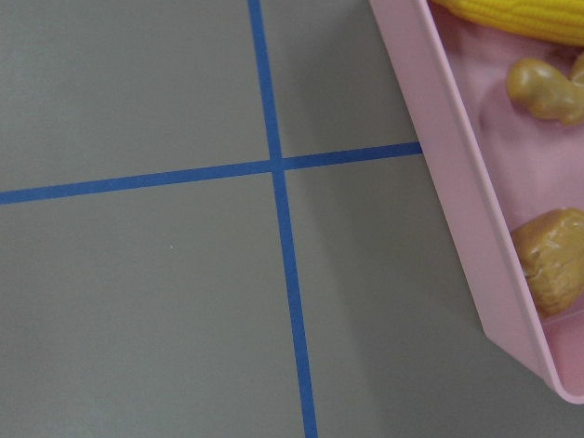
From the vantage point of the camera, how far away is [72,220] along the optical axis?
34.0cm

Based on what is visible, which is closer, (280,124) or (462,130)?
(462,130)

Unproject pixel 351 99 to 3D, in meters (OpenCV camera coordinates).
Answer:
(0.048, -0.097, 0.349)

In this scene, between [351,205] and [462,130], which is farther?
[351,205]

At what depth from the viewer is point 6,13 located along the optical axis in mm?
345

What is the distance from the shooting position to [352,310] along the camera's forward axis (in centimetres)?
34.2

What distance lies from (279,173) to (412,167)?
0.11 meters

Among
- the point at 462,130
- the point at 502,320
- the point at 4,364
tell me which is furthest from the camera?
the point at 4,364

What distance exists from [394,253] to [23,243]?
29.2 centimetres

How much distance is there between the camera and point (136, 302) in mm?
338

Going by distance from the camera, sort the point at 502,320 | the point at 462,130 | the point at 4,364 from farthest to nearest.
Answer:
the point at 4,364 > the point at 502,320 > the point at 462,130

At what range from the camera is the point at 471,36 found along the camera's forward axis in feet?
1.15

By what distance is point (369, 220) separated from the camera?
0.34 meters

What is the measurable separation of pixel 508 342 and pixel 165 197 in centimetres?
27.1

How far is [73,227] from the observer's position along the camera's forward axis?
339 millimetres

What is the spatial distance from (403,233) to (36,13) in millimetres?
343

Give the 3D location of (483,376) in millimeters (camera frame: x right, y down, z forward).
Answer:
(151, 124, 342)

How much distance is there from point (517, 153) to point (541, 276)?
4.24 inches

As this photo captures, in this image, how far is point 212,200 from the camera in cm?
34.3

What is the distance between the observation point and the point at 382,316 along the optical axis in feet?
1.12

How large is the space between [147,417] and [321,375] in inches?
5.47

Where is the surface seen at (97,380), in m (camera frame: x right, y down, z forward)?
(-0.151, 0.126, 0.335)

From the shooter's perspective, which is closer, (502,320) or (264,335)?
(502,320)
